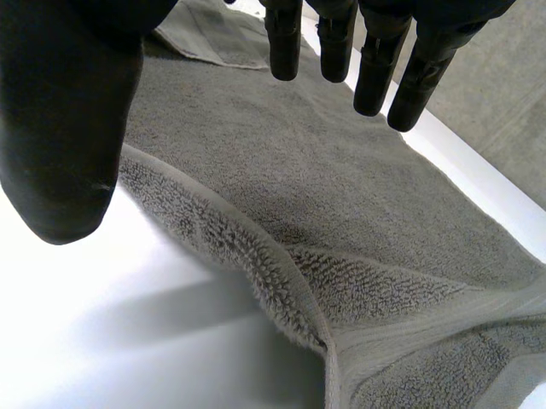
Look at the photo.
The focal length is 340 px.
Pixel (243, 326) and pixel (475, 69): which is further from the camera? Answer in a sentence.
That would be pixel (475, 69).
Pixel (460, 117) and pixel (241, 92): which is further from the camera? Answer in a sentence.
That would be pixel (460, 117).
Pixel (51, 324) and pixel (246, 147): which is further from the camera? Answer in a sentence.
That would be pixel (246, 147).
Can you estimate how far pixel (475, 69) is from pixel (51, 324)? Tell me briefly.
76.9 cm
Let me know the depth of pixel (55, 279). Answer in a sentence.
Pixel (55, 279) sits about 15.4 cm away.
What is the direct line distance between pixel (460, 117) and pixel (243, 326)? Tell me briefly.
Approximately 68.1 cm.
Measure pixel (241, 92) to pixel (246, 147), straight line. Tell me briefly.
Around 10.0 cm.
